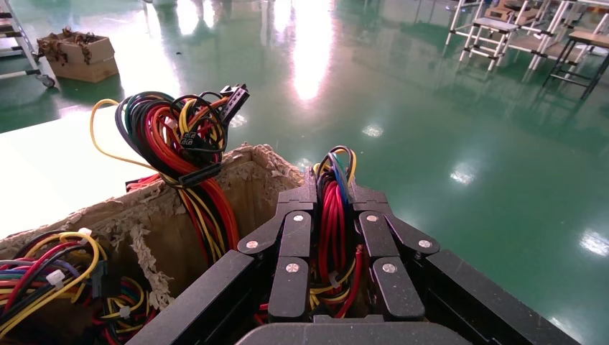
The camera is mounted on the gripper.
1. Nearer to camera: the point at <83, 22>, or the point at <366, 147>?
the point at <366, 147>
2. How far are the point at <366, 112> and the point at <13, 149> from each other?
2.11 metres
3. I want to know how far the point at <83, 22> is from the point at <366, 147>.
3.49 metres
